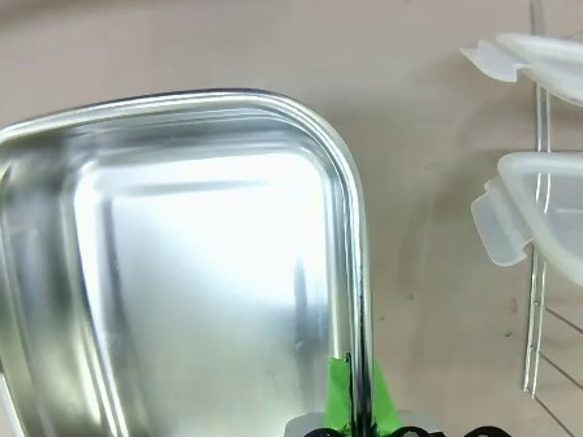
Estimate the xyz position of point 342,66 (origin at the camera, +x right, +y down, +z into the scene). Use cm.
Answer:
(3.4, -10.3, 30.8)

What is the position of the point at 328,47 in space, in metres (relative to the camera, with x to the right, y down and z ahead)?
(0.024, -0.117, 0.307)

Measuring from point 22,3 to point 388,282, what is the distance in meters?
0.373

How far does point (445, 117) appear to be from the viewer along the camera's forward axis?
0.305 metres

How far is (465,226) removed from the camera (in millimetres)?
313

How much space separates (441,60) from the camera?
0.300 meters

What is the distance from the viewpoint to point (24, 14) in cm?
32.6

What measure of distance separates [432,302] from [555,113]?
0.164 meters

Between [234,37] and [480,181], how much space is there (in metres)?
0.198

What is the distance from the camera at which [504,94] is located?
0.298 metres

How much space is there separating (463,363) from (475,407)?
1.68 inches

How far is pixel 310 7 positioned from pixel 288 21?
1.8 cm

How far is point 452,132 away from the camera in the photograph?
30.6 cm

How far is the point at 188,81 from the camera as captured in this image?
0.320 metres

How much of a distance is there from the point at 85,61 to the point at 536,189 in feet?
1.135

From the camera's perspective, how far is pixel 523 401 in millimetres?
325

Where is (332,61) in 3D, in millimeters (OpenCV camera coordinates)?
(27, -107, 308)

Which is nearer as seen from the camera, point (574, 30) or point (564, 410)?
point (574, 30)

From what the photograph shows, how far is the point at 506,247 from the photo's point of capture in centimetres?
19.9
